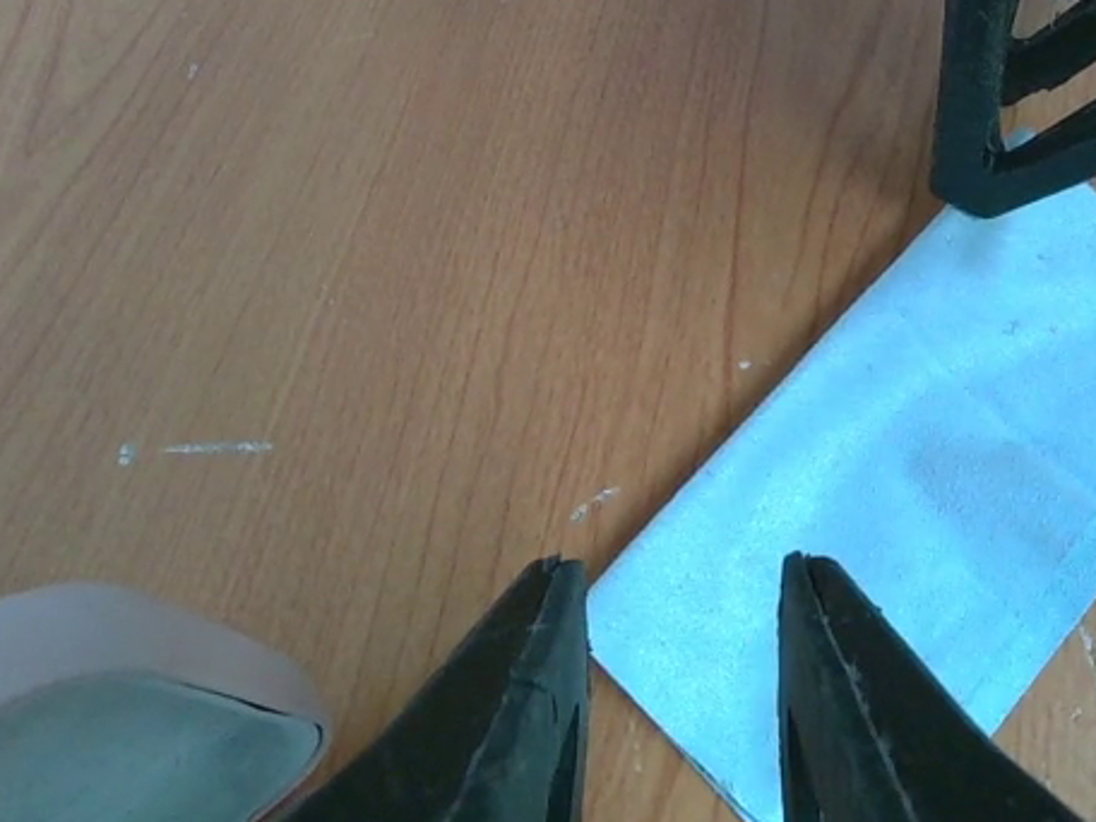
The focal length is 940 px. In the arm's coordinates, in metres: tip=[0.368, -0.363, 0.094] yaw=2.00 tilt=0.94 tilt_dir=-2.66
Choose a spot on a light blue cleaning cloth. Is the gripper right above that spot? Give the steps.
Light blue cleaning cloth: at (989, 429)
Where the gripper would land: (715, 693)
Offset right in the image ~ 0.055 m
Offset up in the image ~ 0.048 m
Image right, in the arm's axes = (cos(yaw), sin(yaw)) = (cos(2.00), sin(2.00)) = (-0.416, 0.909)
Image up, in the arm's axes = (-sin(yaw), cos(yaw)) = (-0.909, -0.416)
Move = offset right * image right + offset up * image up = 0.055 * (-0.416, 0.909) + 0.048 * (-0.909, -0.416) = (-0.067, 0.030) m
New position = tip + move = (0.368, -0.363) + (-0.067, 0.030) = (0.301, -0.333) m
Length of the move = sqrt((-0.067)**2 + 0.030**2) = 0.073 m
Lined up (within 0.02 m)? 0.073 >= 0.02, so no
